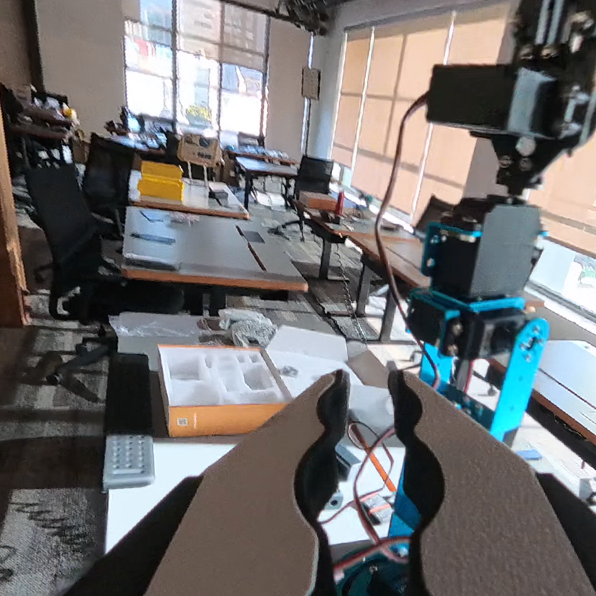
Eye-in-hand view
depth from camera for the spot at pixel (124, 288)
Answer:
The spot at pixel (124, 288) sits about 2.57 m away.
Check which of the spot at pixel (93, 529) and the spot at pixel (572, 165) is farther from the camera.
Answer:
The more distant is the spot at pixel (572, 165).
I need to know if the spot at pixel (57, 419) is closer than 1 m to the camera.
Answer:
no
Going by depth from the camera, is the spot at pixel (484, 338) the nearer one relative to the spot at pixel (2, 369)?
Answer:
yes
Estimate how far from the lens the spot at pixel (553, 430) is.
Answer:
That's 1.71 m.
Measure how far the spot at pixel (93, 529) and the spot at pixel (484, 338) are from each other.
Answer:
roughly 1.94 m
